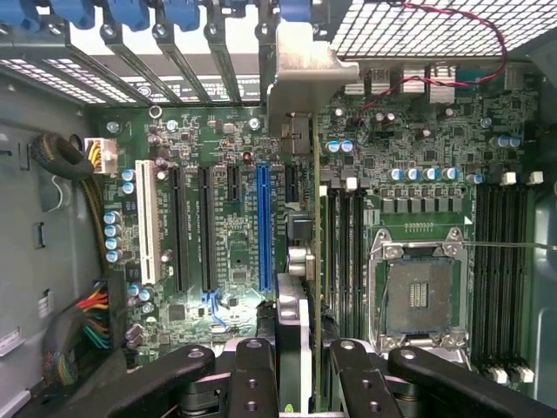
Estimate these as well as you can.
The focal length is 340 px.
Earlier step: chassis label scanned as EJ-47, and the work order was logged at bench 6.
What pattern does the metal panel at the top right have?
A grid of small holes
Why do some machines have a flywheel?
A flywheel stores rotational energy and helps keep the machine's speed steady.
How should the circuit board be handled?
By its edges, while grounded against static
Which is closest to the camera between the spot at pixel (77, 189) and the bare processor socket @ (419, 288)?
the spot at pixel (77, 189)
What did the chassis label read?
EJ-47
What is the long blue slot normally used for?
It holds an expansion card plugged into the computer.
